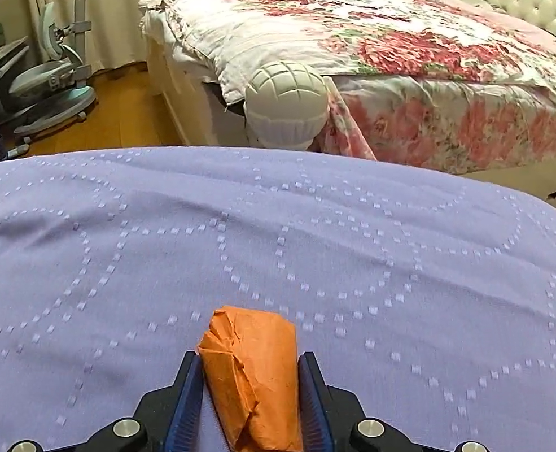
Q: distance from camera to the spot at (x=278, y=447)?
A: 9.0 centimeters
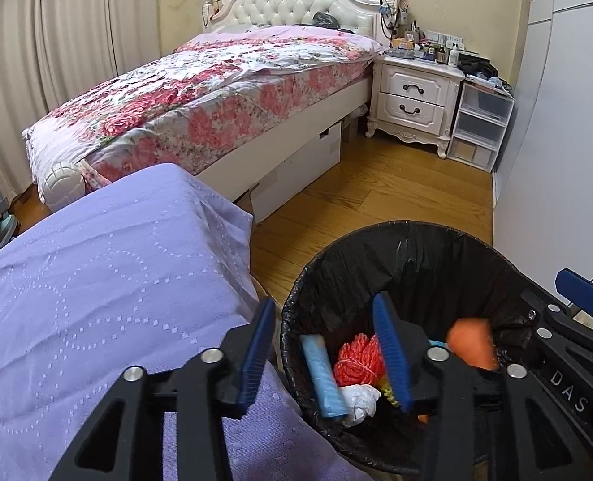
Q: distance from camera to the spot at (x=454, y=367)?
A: 6.5 centimeters
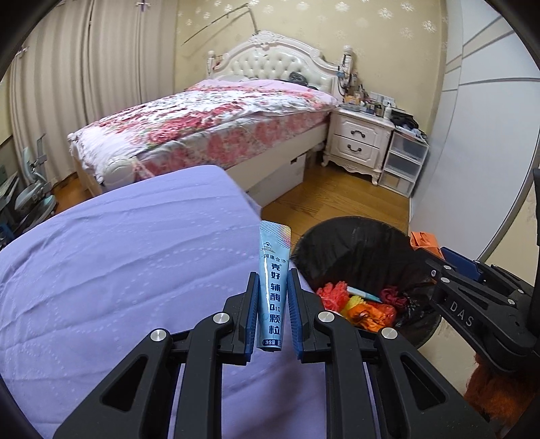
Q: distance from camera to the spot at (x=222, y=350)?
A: 6.4 centimeters
